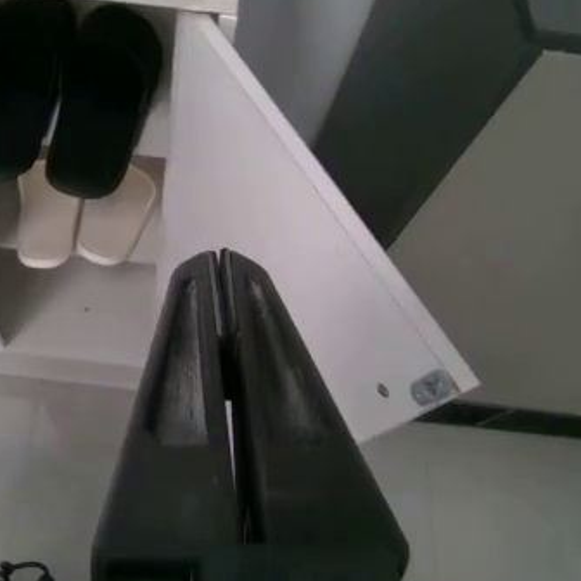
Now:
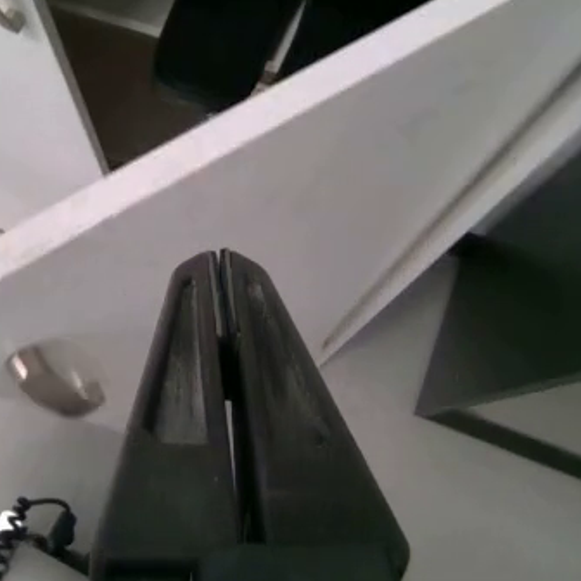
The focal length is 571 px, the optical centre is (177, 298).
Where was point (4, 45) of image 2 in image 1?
out of view
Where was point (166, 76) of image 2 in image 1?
out of view
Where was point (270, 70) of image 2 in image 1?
[50, 144]
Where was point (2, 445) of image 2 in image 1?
out of view
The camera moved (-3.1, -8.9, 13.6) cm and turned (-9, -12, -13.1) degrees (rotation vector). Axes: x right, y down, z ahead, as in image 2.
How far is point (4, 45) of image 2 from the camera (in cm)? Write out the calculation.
In image 1: out of view, so can't triangulate
Depth by eye ≈ 39.8 cm
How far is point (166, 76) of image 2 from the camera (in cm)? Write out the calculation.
In image 1: out of view, so can't triangulate
Depth by eye ≈ 41.4 cm
